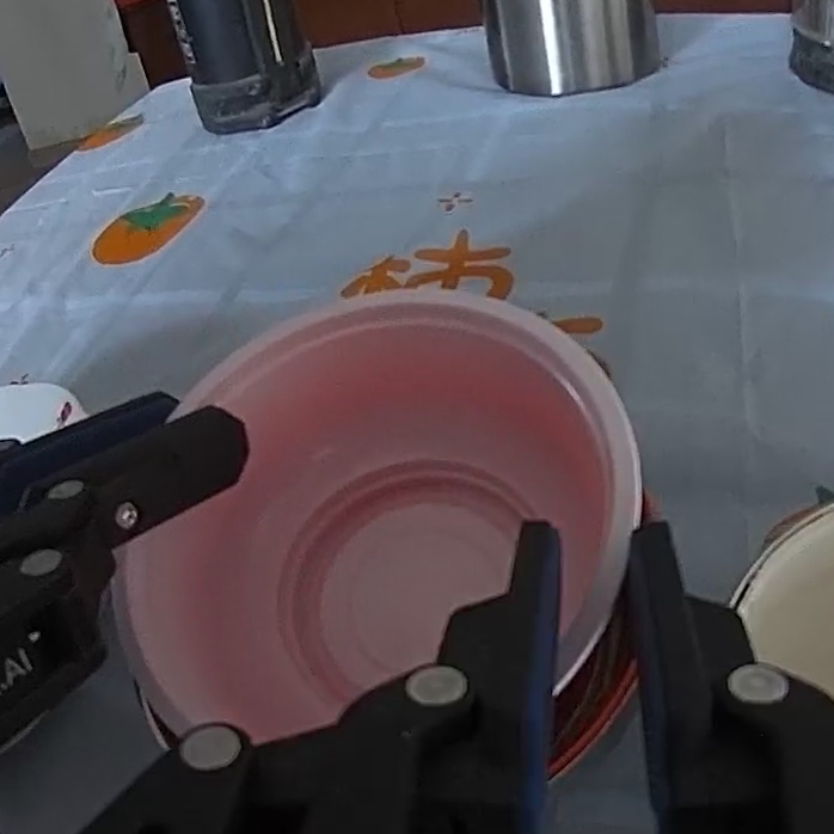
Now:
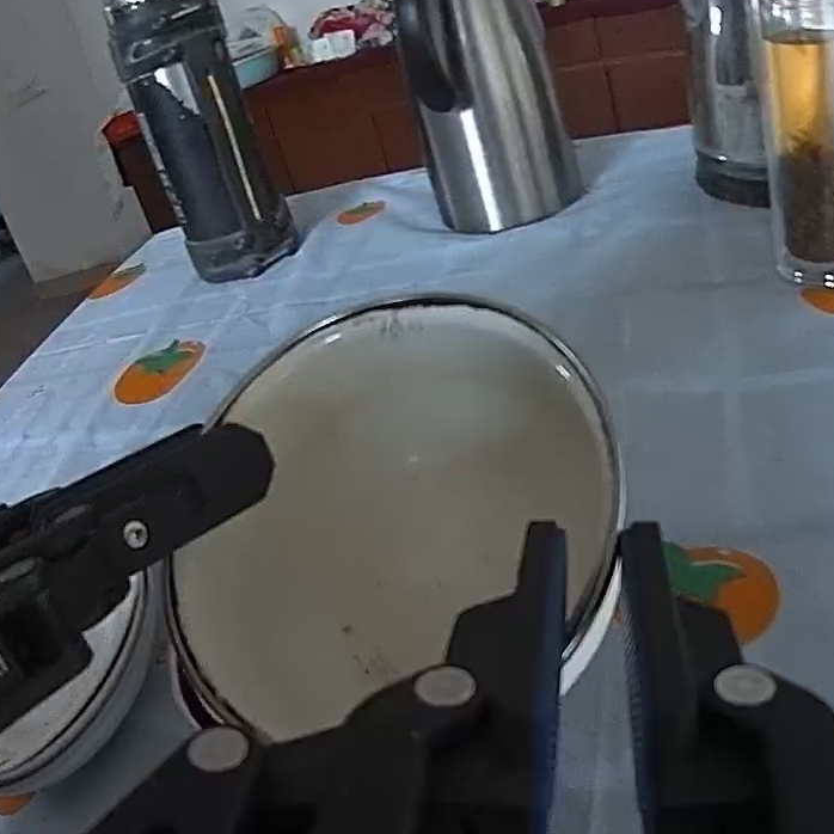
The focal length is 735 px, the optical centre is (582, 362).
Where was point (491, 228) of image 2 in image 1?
[553, 91]
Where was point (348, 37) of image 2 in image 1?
out of view
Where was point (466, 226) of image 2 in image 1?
[524, 87]
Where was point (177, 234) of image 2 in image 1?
[183, 84]
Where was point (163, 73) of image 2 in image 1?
out of view
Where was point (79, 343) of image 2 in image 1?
[60, 198]
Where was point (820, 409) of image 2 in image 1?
out of view
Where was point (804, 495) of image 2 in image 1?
out of view
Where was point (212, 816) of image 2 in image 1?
on the gripper
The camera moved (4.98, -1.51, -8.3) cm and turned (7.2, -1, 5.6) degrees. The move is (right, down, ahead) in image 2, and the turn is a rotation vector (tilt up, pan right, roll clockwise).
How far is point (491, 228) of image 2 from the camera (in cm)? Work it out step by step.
Match in image 1: (553, 91)
Lens distortion: too large to triangulate
Estimated depth ≈ 60.8 cm
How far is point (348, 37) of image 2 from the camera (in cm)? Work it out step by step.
Match in image 1: out of view, so can't triangulate
Estimated depth ≈ 230.0 cm
